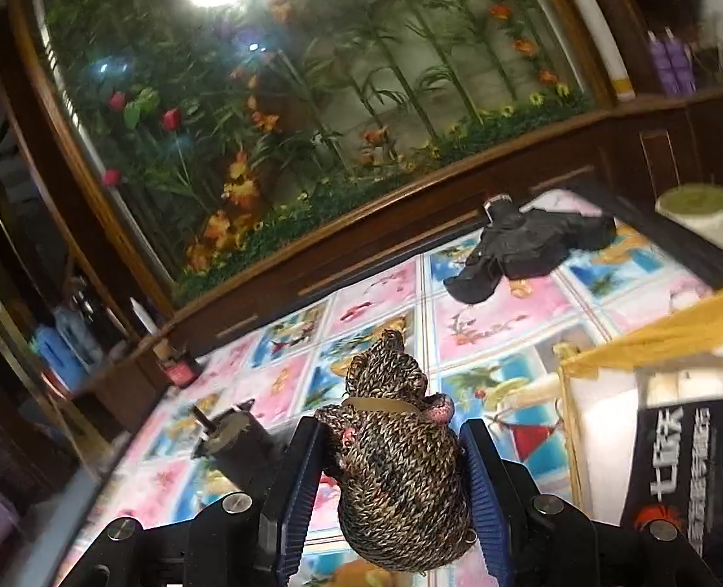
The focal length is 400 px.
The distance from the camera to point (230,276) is 1415 mm.
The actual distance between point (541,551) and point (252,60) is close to 1399 mm.
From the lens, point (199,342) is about 1493 mm away.
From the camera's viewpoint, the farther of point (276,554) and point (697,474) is point (697,474).
